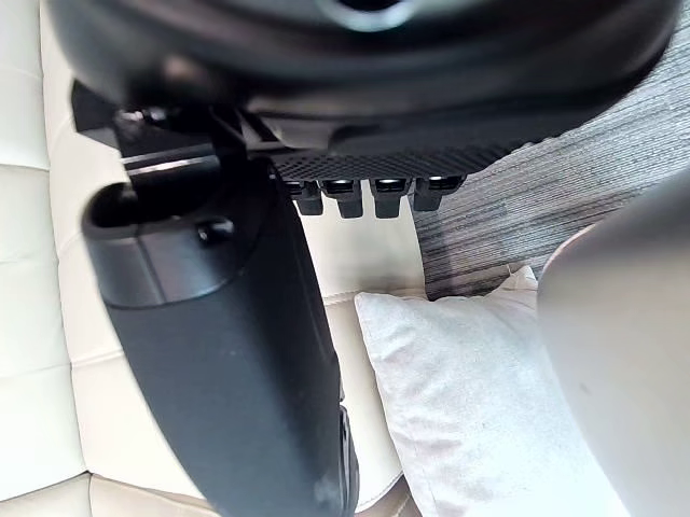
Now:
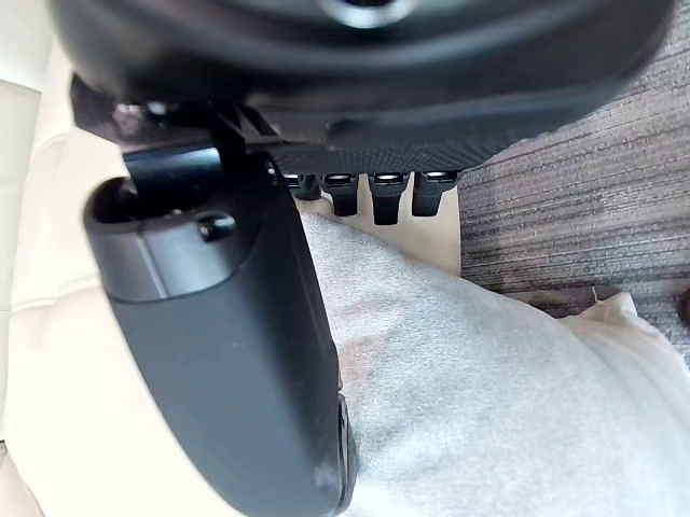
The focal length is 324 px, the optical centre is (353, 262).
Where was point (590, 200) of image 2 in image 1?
[498, 207]
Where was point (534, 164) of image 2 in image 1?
hidden
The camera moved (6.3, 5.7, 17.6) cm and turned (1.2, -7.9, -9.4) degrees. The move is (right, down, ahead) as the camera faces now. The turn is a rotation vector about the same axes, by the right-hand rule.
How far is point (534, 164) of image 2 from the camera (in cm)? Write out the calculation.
Same point in image 1: hidden, so can't triangulate
Depth by eye ~ 63.1 cm
